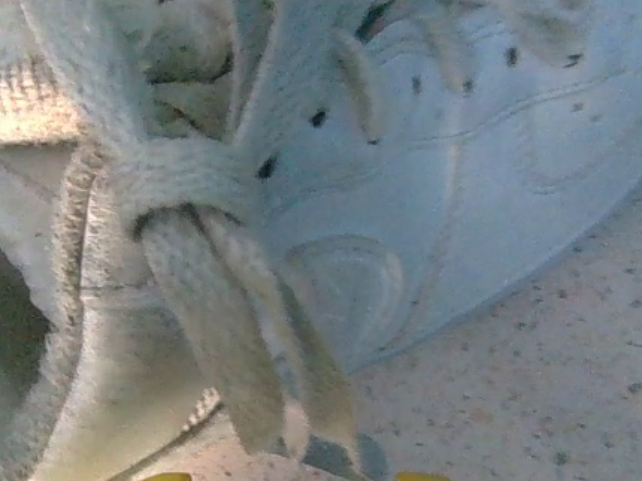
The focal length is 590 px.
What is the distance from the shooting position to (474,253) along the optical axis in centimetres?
13.6

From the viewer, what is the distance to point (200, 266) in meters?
0.073

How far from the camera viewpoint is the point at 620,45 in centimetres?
13.9

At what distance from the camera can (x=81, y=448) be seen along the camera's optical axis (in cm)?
7.8

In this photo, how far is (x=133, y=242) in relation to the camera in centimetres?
7.2

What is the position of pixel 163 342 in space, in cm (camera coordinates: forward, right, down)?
(7.6, -2.1, 1.4)

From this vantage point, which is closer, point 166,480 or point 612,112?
point 166,480

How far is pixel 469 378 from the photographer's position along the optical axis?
0.566ft

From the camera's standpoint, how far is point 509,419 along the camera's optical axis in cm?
17.1

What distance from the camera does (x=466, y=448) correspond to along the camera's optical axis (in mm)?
169

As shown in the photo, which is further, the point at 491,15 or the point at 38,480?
the point at 491,15

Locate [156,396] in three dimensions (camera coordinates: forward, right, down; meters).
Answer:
(0.082, -0.024, 0.023)

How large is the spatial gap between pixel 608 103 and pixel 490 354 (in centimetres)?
7.5

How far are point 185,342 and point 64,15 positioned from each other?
4.3cm

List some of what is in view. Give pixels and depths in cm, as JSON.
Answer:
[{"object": "shoe", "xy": [521, 145], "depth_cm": 13.3}]

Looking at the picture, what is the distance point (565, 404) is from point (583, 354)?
0.052ft

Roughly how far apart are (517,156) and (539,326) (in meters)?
0.067

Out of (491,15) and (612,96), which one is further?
(612,96)
